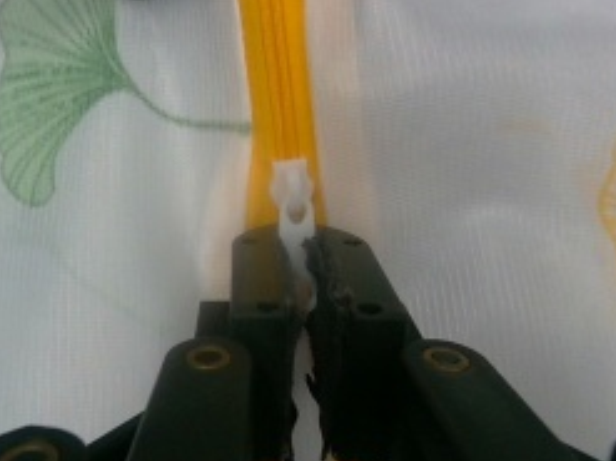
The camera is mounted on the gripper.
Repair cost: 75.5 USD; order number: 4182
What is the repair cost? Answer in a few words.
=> 75.5 USD
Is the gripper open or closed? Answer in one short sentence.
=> The gripper is nearly closed, with its jaws around a small white tab.
So how far away from us is the yellow zipper tape at (275, 63) in this picture, in centimetres?
=> 10.3
Determine whether the spot at pixel (205, 85) is positioned at a distance of less than 5 cm from the camera.
=> no
Say the depth of the spot at pixel (385, 98). In centimetres, please.
=> 11.7
What's the distance to the spot at pixel (180, 360) from the camera position, in centimetres?
=> 6.8
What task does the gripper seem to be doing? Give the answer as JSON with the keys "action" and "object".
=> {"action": "pulling", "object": "zipper"}
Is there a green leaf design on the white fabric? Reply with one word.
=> Yes
